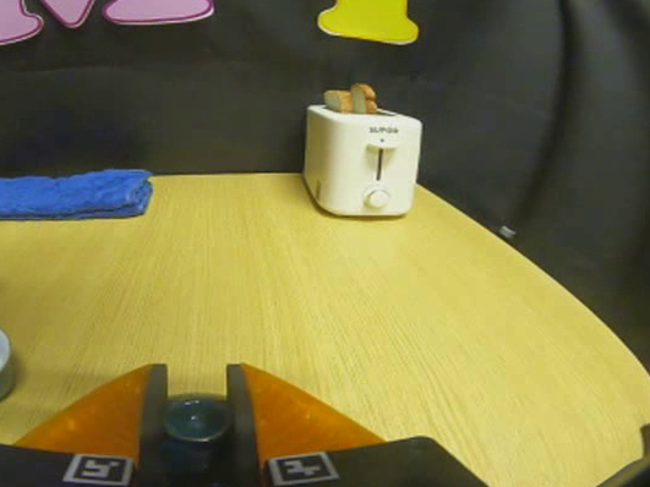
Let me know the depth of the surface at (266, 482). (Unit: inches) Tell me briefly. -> It's 2.7 in away.
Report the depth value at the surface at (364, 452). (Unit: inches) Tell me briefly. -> It's 3.2 in away.
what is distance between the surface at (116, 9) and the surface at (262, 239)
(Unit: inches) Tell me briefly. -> Straight line: 18.2 in.
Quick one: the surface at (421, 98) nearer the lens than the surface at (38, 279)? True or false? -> false
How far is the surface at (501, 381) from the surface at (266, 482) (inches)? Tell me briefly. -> Somewhere around 10.7 in.
